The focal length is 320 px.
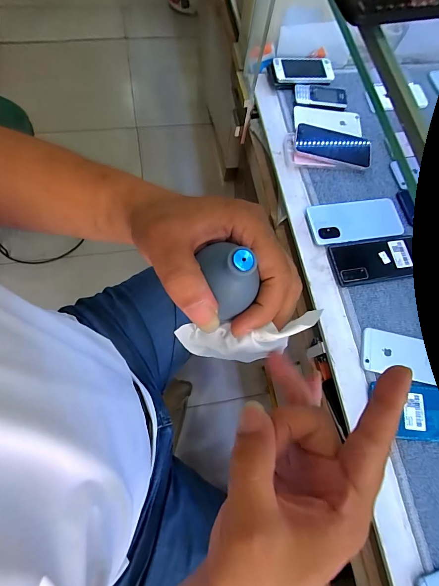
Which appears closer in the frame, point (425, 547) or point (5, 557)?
point (5, 557)

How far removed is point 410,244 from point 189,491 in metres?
0.557

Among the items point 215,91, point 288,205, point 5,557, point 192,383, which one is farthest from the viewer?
point 215,91

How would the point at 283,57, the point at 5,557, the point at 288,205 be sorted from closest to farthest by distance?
1. the point at 5,557
2. the point at 288,205
3. the point at 283,57

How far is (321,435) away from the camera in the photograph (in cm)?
19.7

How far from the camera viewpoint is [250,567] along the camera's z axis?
0.534 feet

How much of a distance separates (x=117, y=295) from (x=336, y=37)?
671 millimetres

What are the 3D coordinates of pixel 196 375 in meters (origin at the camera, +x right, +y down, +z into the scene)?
(-0.078, 0.279, 1.076)

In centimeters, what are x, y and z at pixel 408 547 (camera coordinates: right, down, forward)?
(24.2, 32.6, 40.8)

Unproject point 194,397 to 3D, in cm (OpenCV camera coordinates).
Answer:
(-8.3, 34.6, 105.0)

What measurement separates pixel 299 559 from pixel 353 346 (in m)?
0.371

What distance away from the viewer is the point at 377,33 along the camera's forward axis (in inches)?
12.27

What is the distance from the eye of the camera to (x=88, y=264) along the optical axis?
115.8 cm

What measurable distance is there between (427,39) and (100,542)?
102.4 centimetres

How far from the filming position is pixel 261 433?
183 millimetres

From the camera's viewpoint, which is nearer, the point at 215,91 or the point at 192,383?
the point at 192,383

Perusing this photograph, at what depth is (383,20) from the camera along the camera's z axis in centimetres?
30.5

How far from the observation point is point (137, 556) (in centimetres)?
43.2

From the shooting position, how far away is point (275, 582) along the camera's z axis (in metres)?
0.165

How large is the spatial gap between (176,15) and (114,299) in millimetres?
1811

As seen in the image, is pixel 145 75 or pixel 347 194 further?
pixel 145 75

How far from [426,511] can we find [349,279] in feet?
1.086

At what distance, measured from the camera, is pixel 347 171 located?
597 mm
